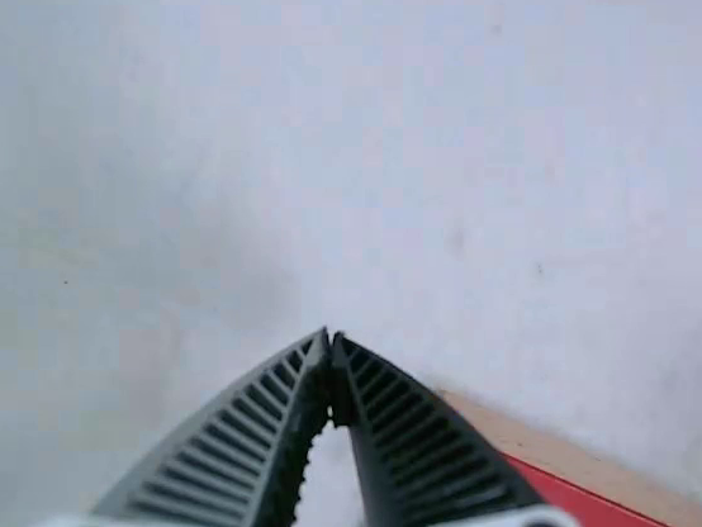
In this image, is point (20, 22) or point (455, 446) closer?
point (455, 446)

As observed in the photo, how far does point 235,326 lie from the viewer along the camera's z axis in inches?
6.71

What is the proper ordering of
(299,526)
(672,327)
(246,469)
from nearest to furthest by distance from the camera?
(246,469) < (299,526) < (672,327)

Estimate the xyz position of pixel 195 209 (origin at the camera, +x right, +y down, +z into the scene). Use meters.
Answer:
(-0.047, -0.016, 0.175)

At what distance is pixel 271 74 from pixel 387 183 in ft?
0.170

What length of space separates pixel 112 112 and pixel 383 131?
0.085 m

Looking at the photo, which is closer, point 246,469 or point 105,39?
point 246,469

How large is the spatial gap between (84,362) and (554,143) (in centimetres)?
16.2

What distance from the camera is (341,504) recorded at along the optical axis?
0.539 ft

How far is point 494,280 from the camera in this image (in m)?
0.181

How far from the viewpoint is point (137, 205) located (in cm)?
17.4

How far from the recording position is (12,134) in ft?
0.570

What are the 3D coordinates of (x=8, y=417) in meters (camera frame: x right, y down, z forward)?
(-0.094, 0.042, 0.160)

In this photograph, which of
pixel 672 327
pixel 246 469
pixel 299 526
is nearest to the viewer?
pixel 246 469

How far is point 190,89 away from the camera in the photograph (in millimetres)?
182

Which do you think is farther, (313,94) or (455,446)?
(313,94)

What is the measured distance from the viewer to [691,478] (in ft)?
0.578

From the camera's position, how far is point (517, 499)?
0.080 m

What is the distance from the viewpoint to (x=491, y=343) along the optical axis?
0.581 ft

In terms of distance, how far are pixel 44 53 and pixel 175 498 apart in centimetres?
15.5

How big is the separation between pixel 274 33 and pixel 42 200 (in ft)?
0.292

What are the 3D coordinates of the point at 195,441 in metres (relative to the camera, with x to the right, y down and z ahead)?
(-0.025, 0.028, 0.093)

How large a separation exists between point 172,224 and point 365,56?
0.084m
